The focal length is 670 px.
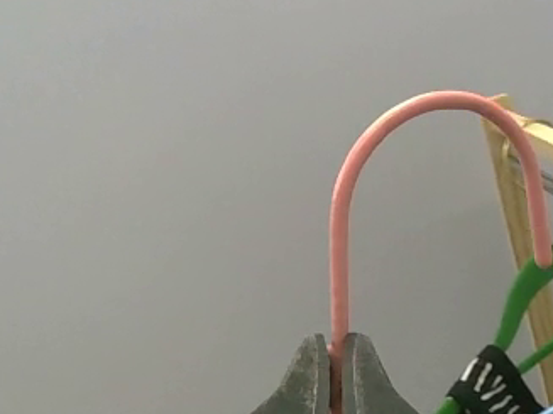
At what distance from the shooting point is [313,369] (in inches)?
4.57

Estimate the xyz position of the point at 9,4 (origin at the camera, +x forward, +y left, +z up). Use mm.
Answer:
(623, 232, 176)

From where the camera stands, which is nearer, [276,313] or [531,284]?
[531,284]

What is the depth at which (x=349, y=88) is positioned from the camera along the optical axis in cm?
59.3

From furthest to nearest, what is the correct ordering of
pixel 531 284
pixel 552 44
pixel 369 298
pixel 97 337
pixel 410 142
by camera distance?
pixel 97 337 → pixel 369 298 → pixel 410 142 → pixel 552 44 → pixel 531 284

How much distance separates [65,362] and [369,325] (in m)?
0.321

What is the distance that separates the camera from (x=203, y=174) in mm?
633

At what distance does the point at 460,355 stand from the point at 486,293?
0.070 metres

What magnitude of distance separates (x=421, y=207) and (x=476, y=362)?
253 millimetres

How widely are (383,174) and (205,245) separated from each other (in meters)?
0.183

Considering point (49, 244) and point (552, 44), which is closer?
point (552, 44)

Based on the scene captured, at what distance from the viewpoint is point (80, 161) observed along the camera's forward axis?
0.648 metres

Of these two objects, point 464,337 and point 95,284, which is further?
point 95,284

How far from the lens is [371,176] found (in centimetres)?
60.7

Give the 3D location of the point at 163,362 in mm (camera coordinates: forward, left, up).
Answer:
(689, 116, -161)

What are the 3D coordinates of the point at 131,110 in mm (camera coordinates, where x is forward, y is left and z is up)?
(629, 130, 86)

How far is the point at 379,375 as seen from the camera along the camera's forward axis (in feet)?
0.366

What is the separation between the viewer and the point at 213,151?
2.054ft

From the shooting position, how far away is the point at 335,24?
0.583m

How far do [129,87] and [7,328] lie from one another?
11.29 inches

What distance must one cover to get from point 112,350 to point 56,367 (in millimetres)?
66

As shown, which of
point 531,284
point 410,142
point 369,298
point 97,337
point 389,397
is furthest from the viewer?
point 97,337

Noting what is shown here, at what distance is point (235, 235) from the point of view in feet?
2.108
